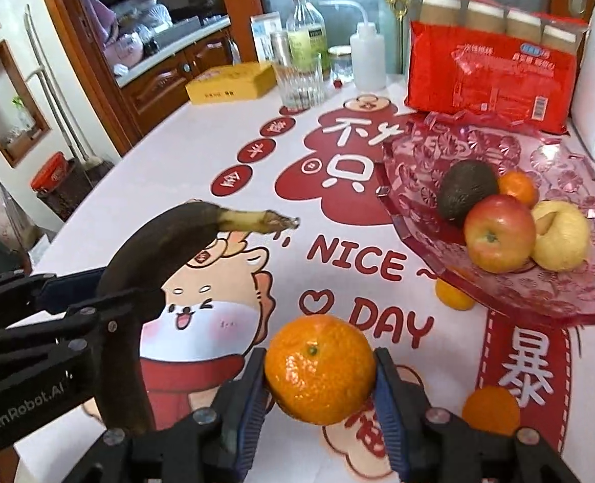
Operator: Is the point at [279, 365] in front of the point at [471, 37], as seen from the camera? True or false?
Robot: True
Operator: whats closer to the camera the point at [208, 27] or the point at [197, 340]
Robot: point at [197, 340]
Operator: Where along the depth axis is the point at [494, 67], counting from the camera in m?
Robot: 0.331
Operator: Calculate the distance from the point at [197, 340] to the point at [494, 67]. Measure in m.
Robot: 0.508
Operator: Depth comparison between the point at [423, 71] and the point at [306, 72]: which is farther?
Robot: point at [306, 72]
Operator: distance the point at [471, 37] and the point at [306, 72]
Measure in m.
Robot: 0.269
